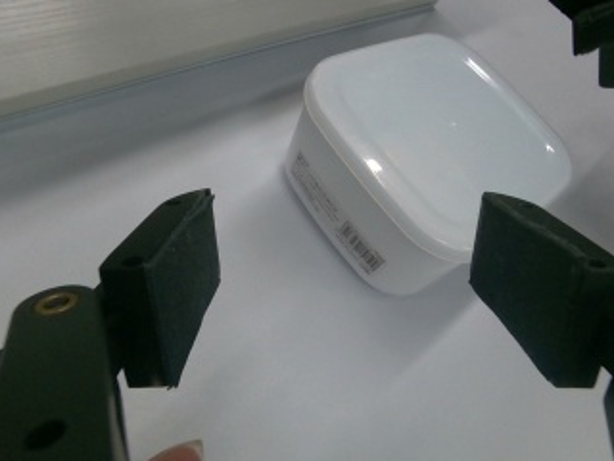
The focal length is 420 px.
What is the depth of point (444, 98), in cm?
20.6
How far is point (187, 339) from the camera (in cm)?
8.9
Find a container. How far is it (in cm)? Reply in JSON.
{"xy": [430, 156], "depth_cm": 18.1}
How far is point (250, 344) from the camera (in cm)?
18.0
